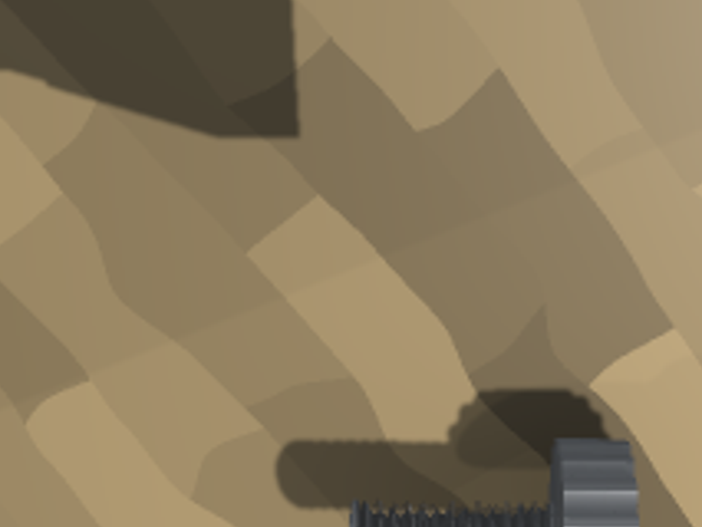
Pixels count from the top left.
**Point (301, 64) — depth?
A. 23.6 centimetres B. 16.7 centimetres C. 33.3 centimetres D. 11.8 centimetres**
A

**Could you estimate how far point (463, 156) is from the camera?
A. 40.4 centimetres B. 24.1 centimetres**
B

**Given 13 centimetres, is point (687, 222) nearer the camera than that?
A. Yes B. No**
B

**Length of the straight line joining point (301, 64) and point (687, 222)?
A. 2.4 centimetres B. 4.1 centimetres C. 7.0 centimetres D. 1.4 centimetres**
C

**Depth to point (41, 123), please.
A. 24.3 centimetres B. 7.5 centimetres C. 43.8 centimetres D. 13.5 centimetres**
A

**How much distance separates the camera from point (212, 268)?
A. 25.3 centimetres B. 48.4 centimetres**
A

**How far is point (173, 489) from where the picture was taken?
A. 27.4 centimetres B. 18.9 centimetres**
A

